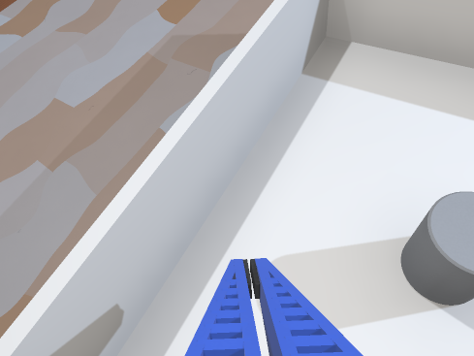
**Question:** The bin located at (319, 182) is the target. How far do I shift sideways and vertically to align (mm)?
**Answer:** 50 right; 10 up

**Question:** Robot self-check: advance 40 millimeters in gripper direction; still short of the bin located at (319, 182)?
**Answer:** yes

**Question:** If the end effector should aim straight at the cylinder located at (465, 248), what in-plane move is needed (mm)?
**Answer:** 83 right; 5 up

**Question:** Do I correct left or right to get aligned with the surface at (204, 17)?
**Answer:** left

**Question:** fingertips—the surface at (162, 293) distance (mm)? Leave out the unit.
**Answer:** 80

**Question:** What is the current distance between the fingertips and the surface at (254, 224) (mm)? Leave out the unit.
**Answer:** 73

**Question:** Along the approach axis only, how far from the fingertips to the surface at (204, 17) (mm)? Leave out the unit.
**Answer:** 230

